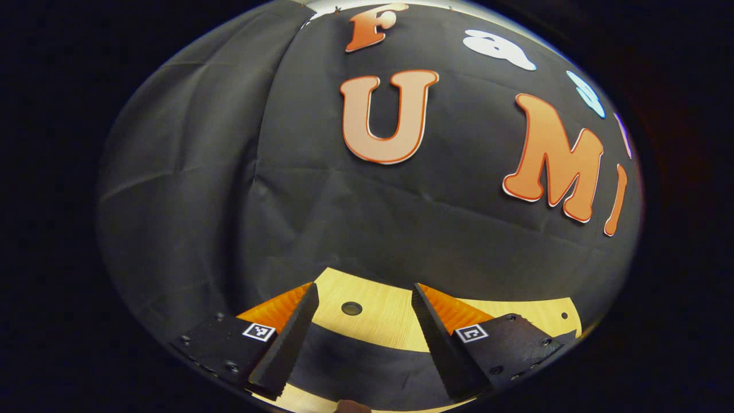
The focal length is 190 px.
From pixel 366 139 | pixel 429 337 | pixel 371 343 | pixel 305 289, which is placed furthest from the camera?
pixel 366 139

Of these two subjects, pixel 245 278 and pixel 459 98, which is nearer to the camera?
pixel 459 98

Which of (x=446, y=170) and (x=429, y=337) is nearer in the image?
(x=429, y=337)

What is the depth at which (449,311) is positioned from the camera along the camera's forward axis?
0.089 m

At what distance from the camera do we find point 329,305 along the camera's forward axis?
38.7 centimetres

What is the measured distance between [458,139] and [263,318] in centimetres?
45.7

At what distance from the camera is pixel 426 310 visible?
97mm

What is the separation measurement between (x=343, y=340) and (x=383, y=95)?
61.6 cm

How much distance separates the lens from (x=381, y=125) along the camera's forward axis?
14.93 inches

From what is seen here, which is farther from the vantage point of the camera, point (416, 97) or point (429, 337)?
point (416, 97)

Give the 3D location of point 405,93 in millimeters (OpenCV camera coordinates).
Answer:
(87, -290, 322)

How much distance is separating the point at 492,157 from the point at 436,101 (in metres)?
0.194

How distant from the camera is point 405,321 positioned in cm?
35.9

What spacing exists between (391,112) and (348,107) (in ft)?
0.344

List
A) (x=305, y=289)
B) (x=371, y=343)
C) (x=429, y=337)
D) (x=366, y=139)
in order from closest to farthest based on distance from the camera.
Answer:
1. (x=429, y=337)
2. (x=305, y=289)
3. (x=371, y=343)
4. (x=366, y=139)

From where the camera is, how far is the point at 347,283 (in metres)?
0.490

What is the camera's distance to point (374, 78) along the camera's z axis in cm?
33.0

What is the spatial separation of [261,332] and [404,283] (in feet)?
1.802

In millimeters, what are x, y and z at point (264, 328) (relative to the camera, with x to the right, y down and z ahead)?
(-50, 67, 62)

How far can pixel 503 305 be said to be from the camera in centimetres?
38.5

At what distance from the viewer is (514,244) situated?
0.399 metres

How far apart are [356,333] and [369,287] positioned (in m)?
0.182

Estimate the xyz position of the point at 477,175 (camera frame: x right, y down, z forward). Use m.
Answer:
(0.264, -0.091, 0.369)
